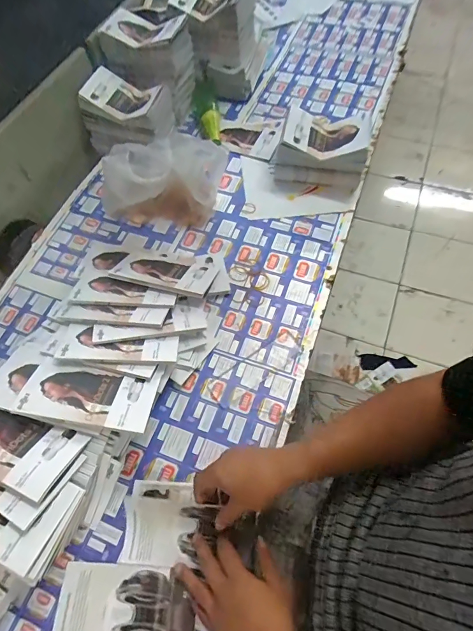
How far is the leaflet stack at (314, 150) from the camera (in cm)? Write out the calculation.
Edges: (279, 140), (367, 157)
Real size ≈ 18.6 cm
Size in the image = √((367 − 279)² + (157 − 140)²) = 90 px
Focal length ≈ 360 px
Distance from the camera = focal length × real size ÷ size in the image = 360 × 18.6 ÷ 90 = 74.4 cm
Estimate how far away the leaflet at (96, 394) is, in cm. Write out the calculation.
Edges: (21, 390), (154, 403)
Real size ≈ 18.9 cm
Size in the image = √((154 − 21)² + (403 − 390)²) = 134 px
Distance from the camera = focal length × real size ÷ size in the image = 360 × 18.9 ÷ 134 = 50.8 cm
